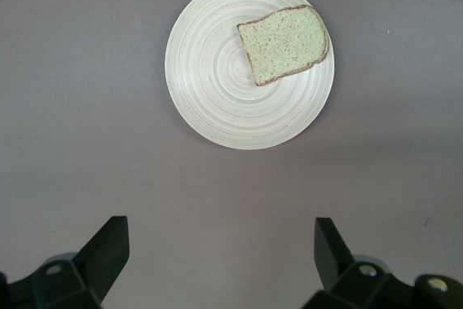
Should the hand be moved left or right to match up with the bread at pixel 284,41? right
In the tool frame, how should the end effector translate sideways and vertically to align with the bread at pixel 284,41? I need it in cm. right 8.6, up 15.8
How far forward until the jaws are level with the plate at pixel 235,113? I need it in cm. 43.9
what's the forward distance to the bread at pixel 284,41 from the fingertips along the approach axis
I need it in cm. 40.4
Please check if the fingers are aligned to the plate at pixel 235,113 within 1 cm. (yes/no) no
